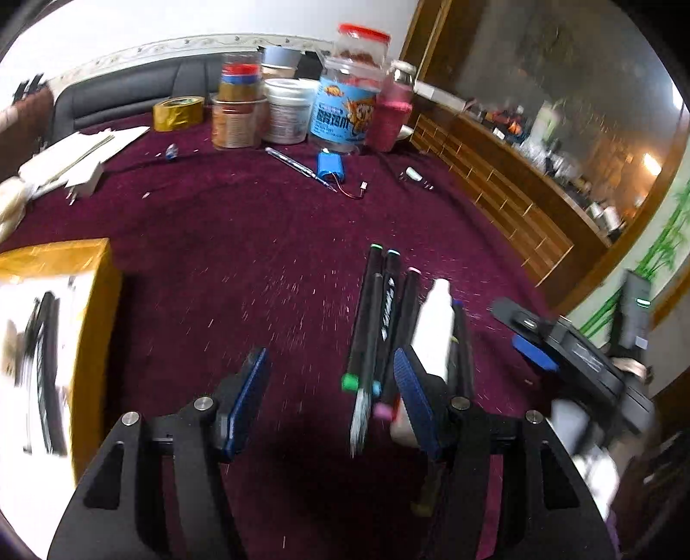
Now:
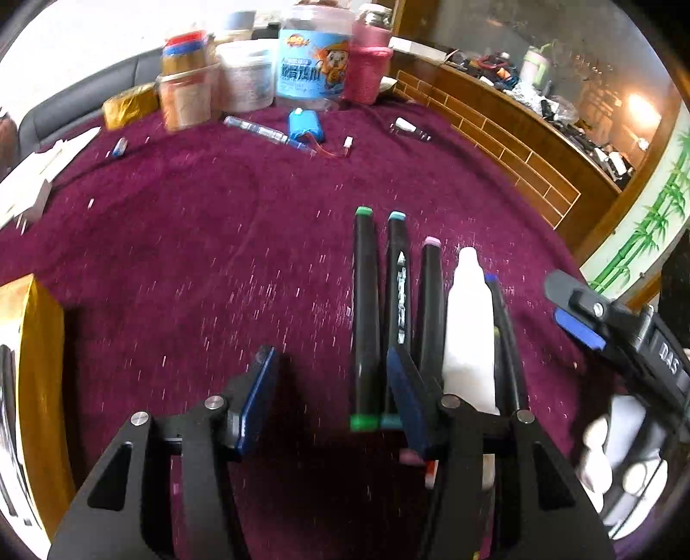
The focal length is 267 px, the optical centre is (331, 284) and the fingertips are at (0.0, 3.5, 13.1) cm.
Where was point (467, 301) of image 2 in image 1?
[434, 317]
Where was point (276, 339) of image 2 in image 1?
[295, 321]
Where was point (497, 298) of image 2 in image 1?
[460, 318]
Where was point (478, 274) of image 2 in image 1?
[446, 298]
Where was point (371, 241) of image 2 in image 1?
[371, 265]
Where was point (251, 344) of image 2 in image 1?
[277, 322]
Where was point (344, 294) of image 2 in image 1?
[346, 298]
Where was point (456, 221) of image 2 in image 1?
[440, 259]
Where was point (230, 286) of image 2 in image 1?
[266, 280]
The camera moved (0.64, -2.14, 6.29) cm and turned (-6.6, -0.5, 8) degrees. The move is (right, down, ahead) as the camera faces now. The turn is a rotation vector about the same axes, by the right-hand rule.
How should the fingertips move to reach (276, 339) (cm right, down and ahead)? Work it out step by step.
In image 1: (295, 321)
Lens distortion: small
Without the rotation = (295, 321) rotated by (6.6, 0.5, -8) degrees = (301, 295)
Disparity in y = 295 − 339 = -44 px
Pixels from centre = 295 − 284 = 11 px
Depth = (focal length × move down − pixels from centre × move ahead) ÷ disparity = (267 × (-2.14) − 11 × 6.29) ÷ (-44) = (-571.38 − 69.19) ÷ (-44) = -640.57 ÷ (-44) = 14.6 cm
Right of the camera ≈ -3.1 cm
Down from the camera ≈ 3.1 cm
Offset = (right, down, depth) − fingertips = (-3.1, 3.1, 14.6) − (0.0, 3.5, 13.1) = (-3.1, -0.4, 1.5) cm
Would the fingertips close on that exact spot? no
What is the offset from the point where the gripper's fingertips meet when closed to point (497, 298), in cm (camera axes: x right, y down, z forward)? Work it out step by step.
In image 1: (460, 318)
Lens distortion: too large to triangulate
Depth by eye ≈ 15.9 cm
Right of the camera ≈ 11.5 cm
Down from the camera ≈ 1.0 cm
Offset = (right, down, depth) − fingertips = (11.5, 1.0, 15.9) − (0.0, 3.5, 13.1) = (11.5, -2.5, 2.8) cm
Would the fingertips close on that exact spot? no
